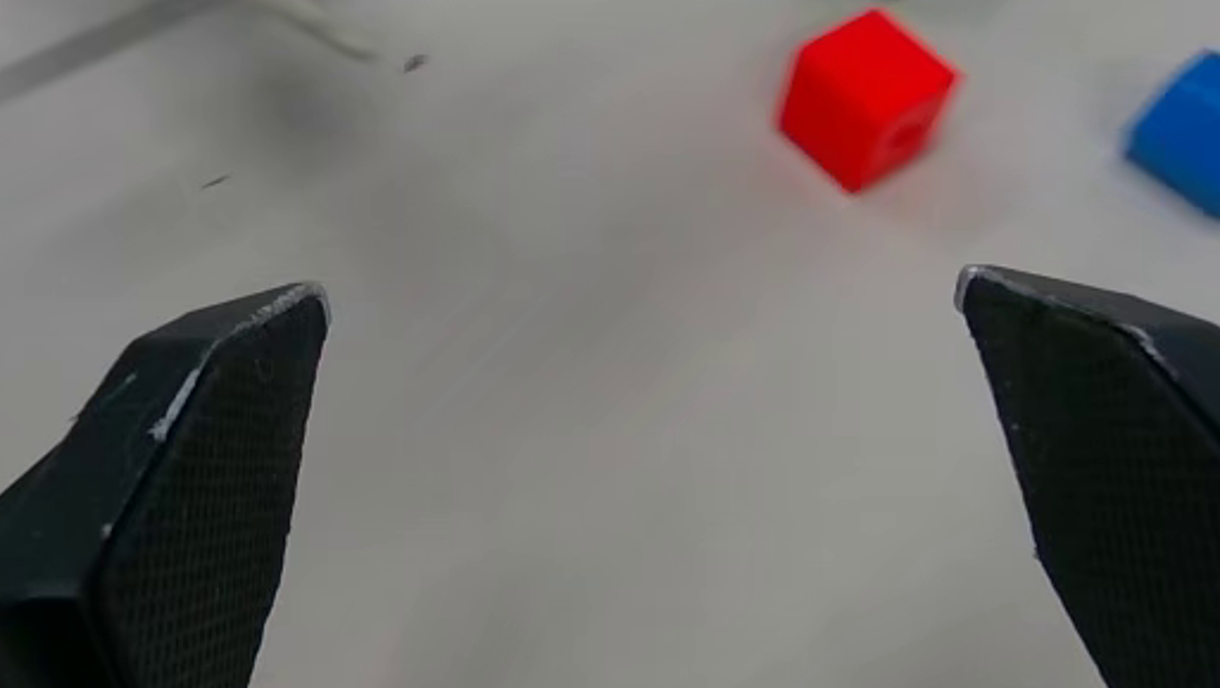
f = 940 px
Tell me the width of the red block near x=866, y=96 in the real world.
Answer:
39mm.
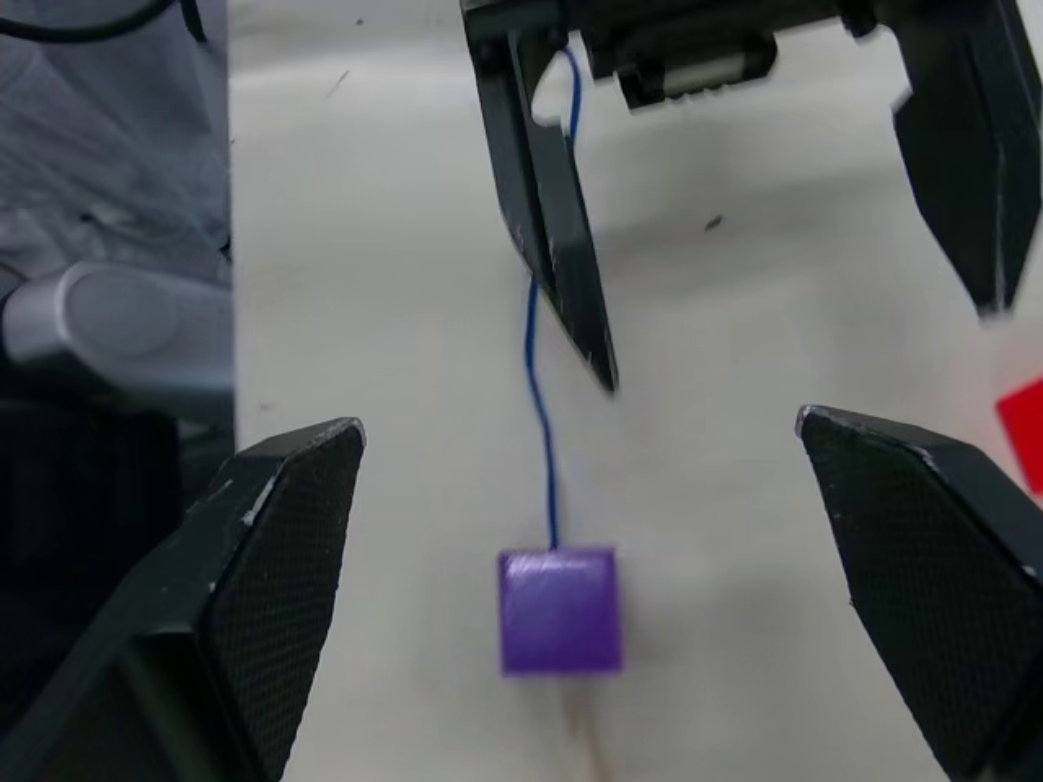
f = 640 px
Tell me the width of the purple block near x=559, y=595 in the real world.
Answer:
27mm.
